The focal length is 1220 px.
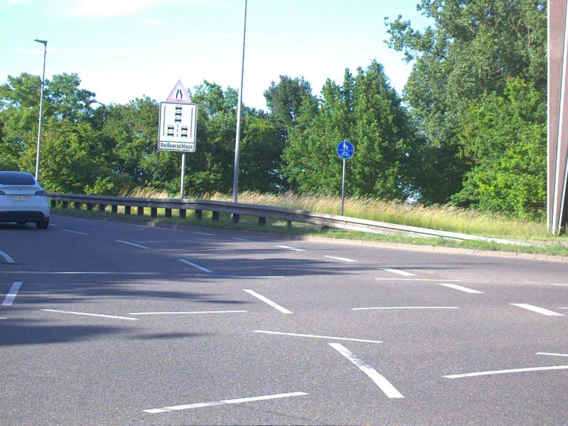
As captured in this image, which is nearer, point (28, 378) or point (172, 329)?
point (28, 378)

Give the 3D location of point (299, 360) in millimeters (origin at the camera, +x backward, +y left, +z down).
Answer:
(-11170, -143, 1347)

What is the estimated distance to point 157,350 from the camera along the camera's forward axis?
11.6m

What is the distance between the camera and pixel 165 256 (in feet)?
80.3

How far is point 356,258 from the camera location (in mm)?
24869

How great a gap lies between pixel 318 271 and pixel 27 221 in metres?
14.0

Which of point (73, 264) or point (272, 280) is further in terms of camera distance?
point (73, 264)

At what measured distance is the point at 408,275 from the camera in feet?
70.6

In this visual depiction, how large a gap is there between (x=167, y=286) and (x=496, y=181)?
61802 mm

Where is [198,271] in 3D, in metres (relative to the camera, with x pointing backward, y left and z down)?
(-21.11, 1.48, 1.01)

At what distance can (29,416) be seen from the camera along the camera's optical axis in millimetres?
8148

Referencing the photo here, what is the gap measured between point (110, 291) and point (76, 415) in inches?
344

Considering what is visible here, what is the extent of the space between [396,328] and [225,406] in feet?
18.0

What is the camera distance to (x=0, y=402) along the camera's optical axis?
867 centimetres

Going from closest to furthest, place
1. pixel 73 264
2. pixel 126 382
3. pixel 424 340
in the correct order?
pixel 126 382
pixel 424 340
pixel 73 264

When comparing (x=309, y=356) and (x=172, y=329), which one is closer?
(x=309, y=356)

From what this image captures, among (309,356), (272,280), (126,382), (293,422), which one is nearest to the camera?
(293,422)

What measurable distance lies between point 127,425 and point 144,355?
3.26 meters

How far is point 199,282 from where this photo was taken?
743 inches

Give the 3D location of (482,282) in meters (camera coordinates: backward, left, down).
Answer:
(-20.36, -3.31, 1.16)

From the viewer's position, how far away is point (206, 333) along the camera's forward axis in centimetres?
1295

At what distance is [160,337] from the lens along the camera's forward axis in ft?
40.9

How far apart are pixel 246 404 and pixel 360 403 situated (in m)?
0.88
